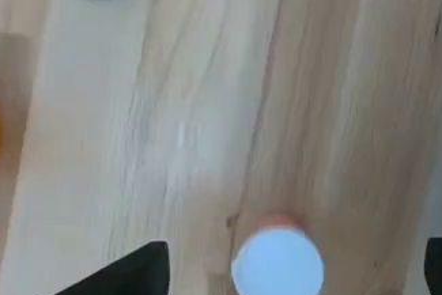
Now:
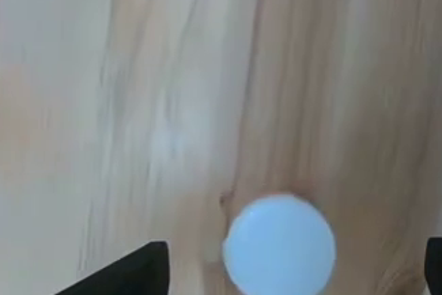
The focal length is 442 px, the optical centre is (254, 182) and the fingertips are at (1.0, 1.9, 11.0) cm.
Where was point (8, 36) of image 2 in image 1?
[52, 67]
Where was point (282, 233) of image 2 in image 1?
[280, 252]
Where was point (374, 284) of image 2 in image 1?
out of view
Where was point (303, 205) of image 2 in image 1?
[298, 232]
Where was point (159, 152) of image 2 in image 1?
[176, 177]
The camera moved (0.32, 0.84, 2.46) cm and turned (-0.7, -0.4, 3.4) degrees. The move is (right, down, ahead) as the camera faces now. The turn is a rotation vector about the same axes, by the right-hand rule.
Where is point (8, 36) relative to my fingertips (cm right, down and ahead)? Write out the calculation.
Same point in image 1: (52, 67)
Lens distortion: small
Without the rotation = (52, 67) rotated by (0.7, 0.4, -3.4) degrees = (48, 74)
Shift in x = 48 - 8 = 40 px
Pixels from centre = 48 - 254 = -206 px
Depth = (focal length × move right - pixels from centre × move ahead) / shift = (442 × 0.32 - (-206) × 2.46) / 40 = (141.44 - (-506.76)) / 40 = 648.2 / 40 = 16.2 cm
Right of the camera = (x - centre x) × depth / focal length = (8 - 254) × 16.2 / 442 = -9.0 cm
Down from the camera = (y - centre y) × depth / focal length = (36 - 182) × 16.2 / 442 = -5.4 cm
From the fingertips = (right, down, depth) - fingertips = (-9.0, -5.4, 16.2) - (1.0, 1.9, 11.0) = (-10.0, -7.3, 5.2) cm
Between the fingers? no
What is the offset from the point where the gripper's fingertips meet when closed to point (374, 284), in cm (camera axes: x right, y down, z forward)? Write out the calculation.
Same point in image 1: out of view, so can't triangulate
Depth ≈ 16.2 cm
Right of the camera = (x - centre x) × depth / focal length = (374 - 254) × 16.2 / 442 = 4.4 cm
Down from the camera = (y - centre y) × depth / focal length = (284 - 182) × 16.2 / 442 = 3.7 cm
From the fingertips = (right, down, depth) - fingertips = (4.4, 3.7, 16.2) - (1.0, 1.9, 11.0) = (3.4, 1.8, 5.2) cm
Between the fingers? no
